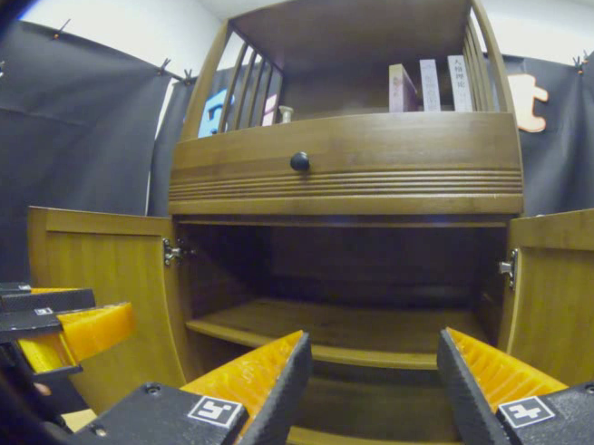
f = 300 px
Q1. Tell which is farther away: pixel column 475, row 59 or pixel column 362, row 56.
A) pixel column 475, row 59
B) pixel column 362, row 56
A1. B)

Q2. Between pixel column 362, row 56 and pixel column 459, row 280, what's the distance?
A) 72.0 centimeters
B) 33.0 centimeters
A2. A)

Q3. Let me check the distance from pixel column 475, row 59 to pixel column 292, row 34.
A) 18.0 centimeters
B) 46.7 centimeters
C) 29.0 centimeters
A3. B)

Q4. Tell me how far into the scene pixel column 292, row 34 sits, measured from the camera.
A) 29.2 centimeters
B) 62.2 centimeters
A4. B)

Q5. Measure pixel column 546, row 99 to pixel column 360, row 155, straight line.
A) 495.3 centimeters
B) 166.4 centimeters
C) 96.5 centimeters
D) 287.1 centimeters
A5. C)

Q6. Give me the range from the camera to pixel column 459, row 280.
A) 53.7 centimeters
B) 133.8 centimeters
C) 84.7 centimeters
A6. A)

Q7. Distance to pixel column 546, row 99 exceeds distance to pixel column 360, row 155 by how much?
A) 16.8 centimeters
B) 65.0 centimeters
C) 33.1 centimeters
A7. C)

